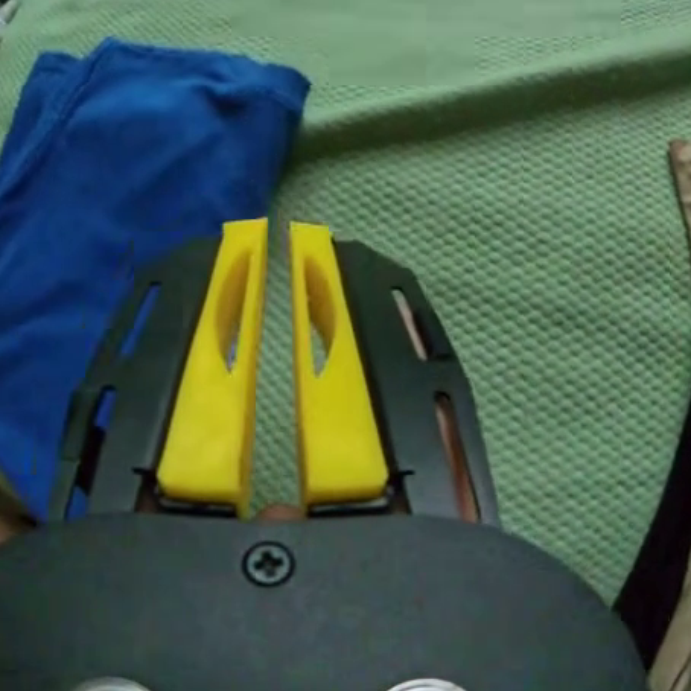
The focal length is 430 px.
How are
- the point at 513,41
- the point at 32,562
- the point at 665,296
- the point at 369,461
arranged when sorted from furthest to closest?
1. the point at 513,41
2. the point at 665,296
3. the point at 369,461
4. the point at 32,562

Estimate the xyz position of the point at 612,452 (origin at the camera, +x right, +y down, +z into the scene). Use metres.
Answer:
(0.142, 0.063, 0.207)

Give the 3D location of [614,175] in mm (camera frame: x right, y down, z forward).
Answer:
(165, -91, 218)

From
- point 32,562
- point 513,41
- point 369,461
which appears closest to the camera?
point 32,562

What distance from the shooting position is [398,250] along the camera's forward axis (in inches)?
9.12

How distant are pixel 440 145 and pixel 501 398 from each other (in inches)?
5.79

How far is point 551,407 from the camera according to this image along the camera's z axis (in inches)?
8.49

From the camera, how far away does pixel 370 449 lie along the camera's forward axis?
7.3cm

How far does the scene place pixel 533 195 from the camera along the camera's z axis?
224 mm

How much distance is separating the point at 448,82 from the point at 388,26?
0.083m

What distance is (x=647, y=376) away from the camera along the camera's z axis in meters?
0.209

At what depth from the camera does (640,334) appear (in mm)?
211

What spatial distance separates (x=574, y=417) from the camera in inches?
8.39

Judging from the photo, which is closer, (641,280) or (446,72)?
(641,280)

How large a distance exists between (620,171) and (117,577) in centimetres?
29.0

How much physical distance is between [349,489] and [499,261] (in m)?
0.190

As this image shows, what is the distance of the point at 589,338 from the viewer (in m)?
0.216

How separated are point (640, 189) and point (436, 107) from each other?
0.136 metres

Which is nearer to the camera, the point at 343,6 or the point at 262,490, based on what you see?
the point at 262,490

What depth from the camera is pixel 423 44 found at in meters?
0.246

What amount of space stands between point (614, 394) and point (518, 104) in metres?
0.175

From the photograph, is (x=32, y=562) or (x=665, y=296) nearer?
(x=32, y=562)

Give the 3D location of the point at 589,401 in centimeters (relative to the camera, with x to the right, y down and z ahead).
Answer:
(13.0, 3.5, 21.3)
